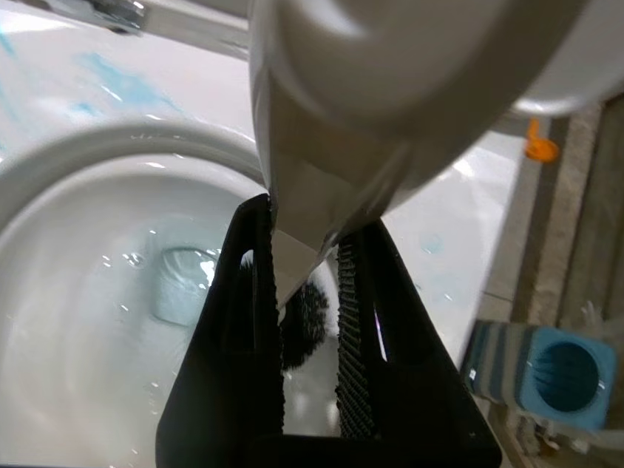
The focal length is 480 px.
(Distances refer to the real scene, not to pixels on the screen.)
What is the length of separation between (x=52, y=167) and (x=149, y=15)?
121mm

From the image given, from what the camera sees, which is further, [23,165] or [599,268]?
[599,268]

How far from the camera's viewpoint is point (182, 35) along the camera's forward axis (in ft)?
0.955

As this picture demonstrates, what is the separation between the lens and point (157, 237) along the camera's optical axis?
44.6cm

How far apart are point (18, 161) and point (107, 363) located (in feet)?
0.718

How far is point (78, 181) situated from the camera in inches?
13.43

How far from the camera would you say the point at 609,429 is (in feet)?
1.940

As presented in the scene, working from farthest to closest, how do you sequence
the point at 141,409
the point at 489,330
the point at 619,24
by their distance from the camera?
1. the point at 489,330
2. the point at 141,409
3. the point at 619,24

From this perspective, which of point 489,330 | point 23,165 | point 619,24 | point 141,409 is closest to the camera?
point 619,24

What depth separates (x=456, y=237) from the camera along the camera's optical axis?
1.054 ft

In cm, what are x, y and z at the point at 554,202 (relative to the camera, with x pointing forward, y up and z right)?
(75.9, 4.7, 35.8)

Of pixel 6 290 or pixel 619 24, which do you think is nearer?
pixel 619 24

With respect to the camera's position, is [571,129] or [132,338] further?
[571,129]

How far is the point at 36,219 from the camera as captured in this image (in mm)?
342

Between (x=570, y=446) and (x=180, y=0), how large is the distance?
2.234 feet

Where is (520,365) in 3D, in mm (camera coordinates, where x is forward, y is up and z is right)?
(602, -158, 247)

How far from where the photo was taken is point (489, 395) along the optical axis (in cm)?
65.1

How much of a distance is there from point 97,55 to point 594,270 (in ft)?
2.473

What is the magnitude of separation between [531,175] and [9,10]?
2.541 feet

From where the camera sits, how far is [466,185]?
324 millimetres

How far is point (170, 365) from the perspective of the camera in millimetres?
449

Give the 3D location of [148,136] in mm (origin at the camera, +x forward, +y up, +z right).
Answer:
(313, 66, -111)

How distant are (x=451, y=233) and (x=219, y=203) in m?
0.181
